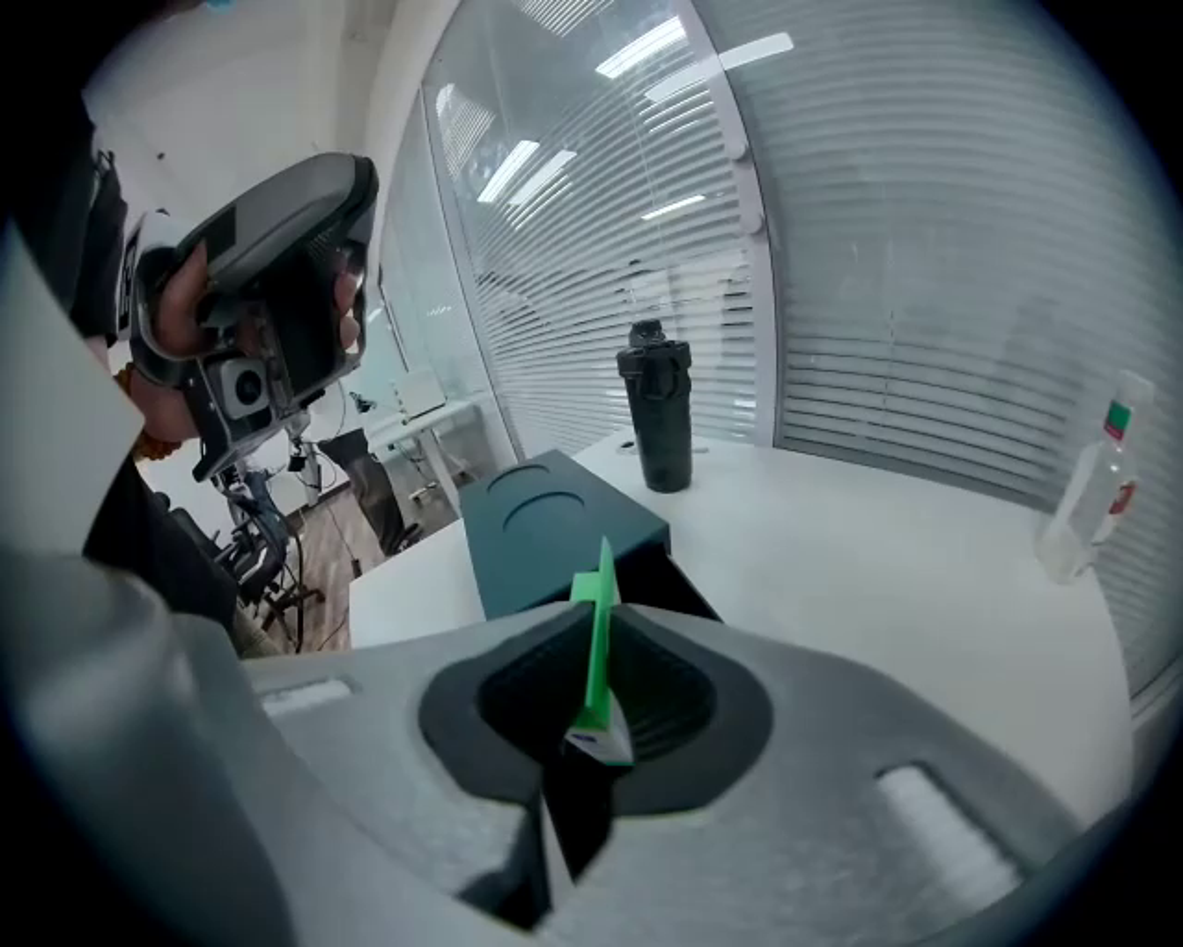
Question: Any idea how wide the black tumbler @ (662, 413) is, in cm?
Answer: 7.4

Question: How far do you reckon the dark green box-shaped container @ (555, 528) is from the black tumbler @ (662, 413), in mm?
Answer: 182

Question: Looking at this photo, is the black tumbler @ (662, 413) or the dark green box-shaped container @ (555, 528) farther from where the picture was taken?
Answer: black tumbler

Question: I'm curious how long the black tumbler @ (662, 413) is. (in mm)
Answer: 220

